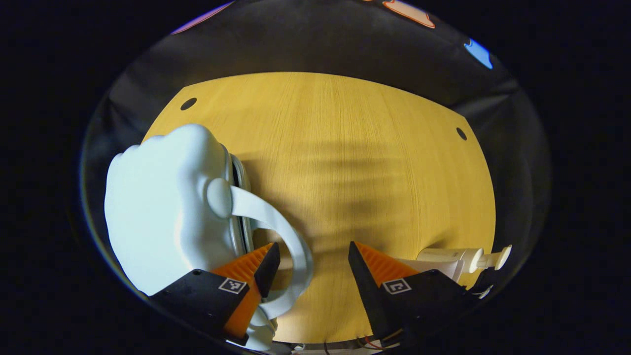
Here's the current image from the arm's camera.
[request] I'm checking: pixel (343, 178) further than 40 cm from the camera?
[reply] nope
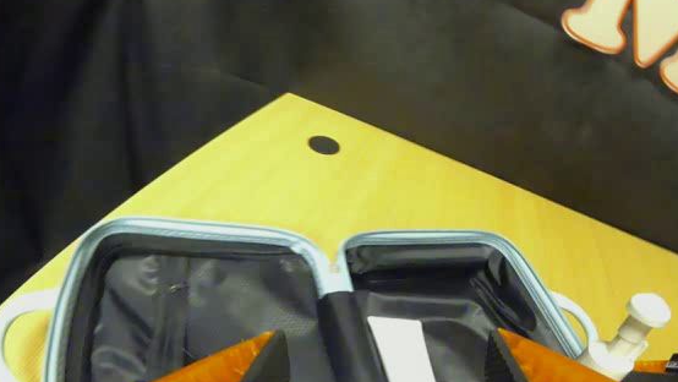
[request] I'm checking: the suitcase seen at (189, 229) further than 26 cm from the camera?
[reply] yep
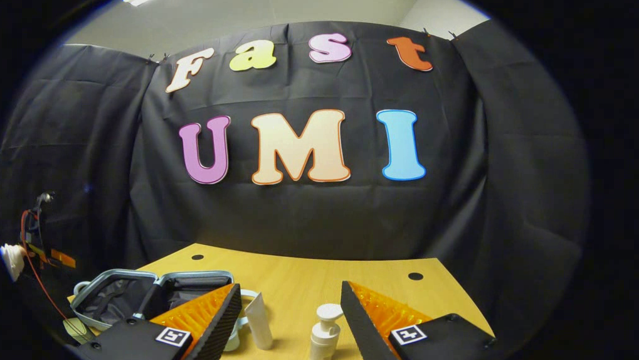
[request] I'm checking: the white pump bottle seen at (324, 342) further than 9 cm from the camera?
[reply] yep
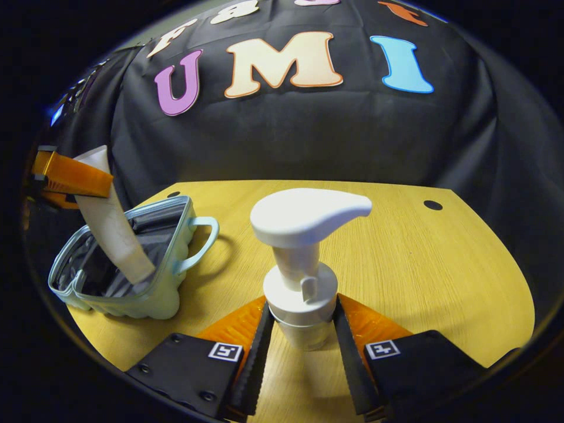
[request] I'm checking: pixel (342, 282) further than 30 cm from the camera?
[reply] nope
